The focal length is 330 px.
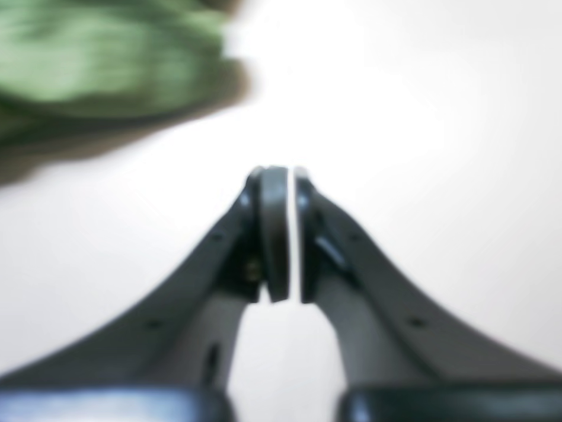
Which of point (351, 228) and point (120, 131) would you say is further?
point (120, 131)

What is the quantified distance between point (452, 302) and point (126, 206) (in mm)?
199

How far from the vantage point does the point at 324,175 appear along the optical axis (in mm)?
195

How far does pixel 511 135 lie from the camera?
19.1cm

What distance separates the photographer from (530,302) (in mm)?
177

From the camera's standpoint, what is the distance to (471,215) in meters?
0.186

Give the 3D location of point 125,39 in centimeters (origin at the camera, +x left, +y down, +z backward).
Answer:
(8.5, -9.4, -17.9)

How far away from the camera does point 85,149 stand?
0.681ft

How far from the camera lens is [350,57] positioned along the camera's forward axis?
0.672 ft

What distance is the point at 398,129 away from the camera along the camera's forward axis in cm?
19.6

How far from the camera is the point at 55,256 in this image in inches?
7.88

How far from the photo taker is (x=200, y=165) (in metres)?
0.203

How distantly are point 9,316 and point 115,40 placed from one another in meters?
0.173

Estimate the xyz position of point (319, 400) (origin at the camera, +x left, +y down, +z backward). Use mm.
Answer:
(-22, 106, -180)

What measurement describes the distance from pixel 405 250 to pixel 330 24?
15.1cm

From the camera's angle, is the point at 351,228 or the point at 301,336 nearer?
the point at 351,228

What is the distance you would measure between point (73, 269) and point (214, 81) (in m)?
0.143

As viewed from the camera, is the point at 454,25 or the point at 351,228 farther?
the point at 454,25

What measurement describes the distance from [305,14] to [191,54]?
0.264ft

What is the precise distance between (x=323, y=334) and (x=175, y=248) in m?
0.100

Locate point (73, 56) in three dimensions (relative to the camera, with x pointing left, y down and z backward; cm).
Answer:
(11.0, -8.2, -17.5)
